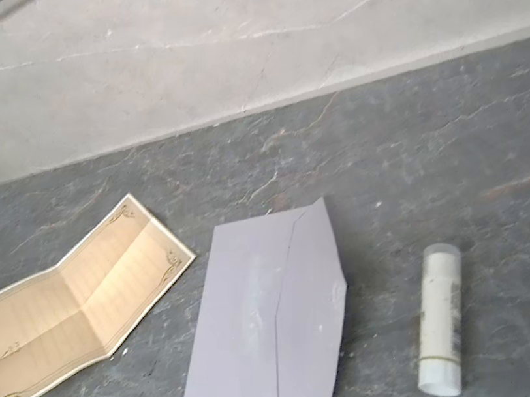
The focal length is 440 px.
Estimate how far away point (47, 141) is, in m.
0.726
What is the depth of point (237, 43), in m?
0.515
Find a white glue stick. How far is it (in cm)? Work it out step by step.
Position in the image: (442, 257)
Edges: (439, 243), (439, 396)
Size in pixels = 396 - 243 = 153 px
Real size ≈ 10.0 cm
Depth = focal length * real size / size in pixels = 440 * 10.0 / 153 = 28.8 cm
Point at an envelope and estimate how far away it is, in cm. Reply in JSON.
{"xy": [260, 385], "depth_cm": 35.4}
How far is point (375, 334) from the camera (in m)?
0.333
